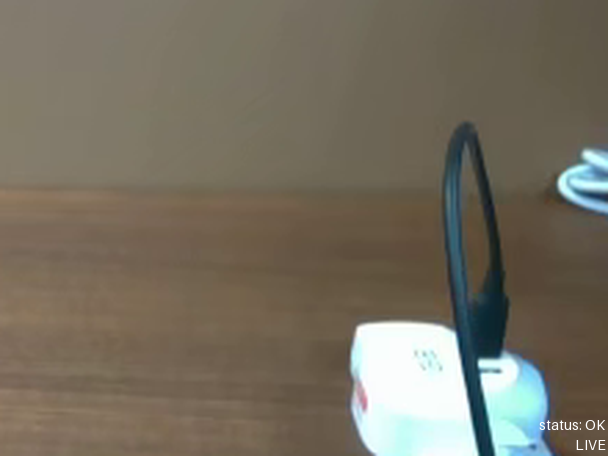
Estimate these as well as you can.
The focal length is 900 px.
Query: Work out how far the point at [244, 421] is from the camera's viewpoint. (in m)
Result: Around 0.414 m
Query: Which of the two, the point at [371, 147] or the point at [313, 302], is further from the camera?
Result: The point at [371, 147]
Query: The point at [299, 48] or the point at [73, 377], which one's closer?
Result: The point at [73, 377]
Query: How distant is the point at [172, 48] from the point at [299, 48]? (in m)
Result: Around 0.085 m
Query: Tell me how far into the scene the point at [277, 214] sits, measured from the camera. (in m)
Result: Around 0.616 m
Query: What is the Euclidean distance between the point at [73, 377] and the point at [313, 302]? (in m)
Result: Around 0.151 m
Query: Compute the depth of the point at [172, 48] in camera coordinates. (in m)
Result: Around 0.596 m
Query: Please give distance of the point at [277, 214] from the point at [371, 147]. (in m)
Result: Around 0.088 m
